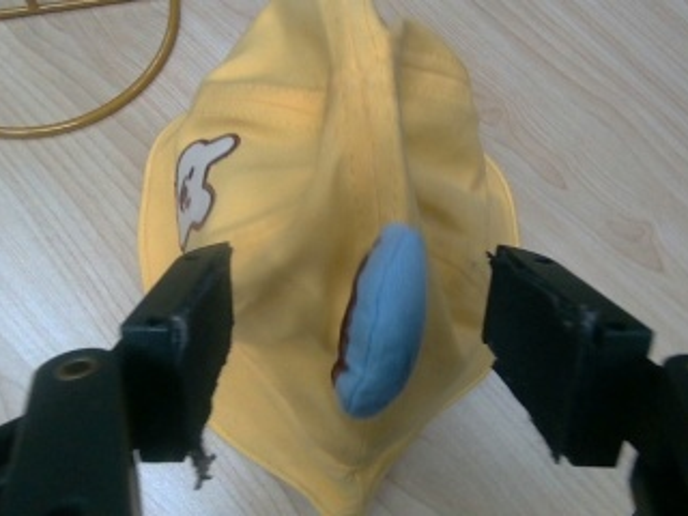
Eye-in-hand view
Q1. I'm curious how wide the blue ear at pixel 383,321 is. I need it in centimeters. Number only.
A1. 1.5

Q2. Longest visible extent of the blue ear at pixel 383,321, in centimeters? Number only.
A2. 3.7

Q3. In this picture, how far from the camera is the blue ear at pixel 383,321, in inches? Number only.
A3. 4.0

